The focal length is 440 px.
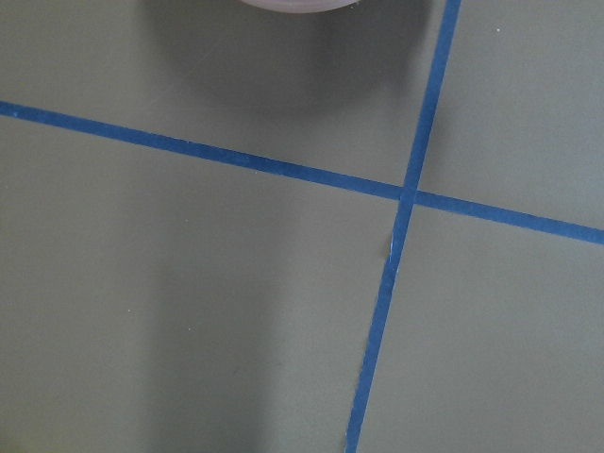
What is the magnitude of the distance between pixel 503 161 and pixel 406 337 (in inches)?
5.57

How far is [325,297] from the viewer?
1.026 feet

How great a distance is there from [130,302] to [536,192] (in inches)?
11.79

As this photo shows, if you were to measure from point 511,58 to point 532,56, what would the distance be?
0.047 ft

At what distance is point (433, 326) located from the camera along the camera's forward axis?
31.2cm

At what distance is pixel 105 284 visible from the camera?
1.038 ft

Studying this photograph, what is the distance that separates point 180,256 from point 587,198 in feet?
0.95

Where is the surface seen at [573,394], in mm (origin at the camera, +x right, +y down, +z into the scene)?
(194, 121, 311)

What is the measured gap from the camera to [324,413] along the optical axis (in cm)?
31.6

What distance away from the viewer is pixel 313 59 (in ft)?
1.00

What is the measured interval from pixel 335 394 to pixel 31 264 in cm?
24.0

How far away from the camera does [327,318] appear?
313 mm

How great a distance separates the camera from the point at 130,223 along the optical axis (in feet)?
1.03

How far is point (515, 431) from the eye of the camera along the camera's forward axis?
0.31m

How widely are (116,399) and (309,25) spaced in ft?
0.99

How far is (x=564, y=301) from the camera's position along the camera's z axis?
0.31 metres

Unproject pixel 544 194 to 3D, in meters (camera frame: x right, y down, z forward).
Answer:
(0.169, -0.021, 0.306)

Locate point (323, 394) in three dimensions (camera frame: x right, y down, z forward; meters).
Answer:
(0.014, 0.122, 0.316)
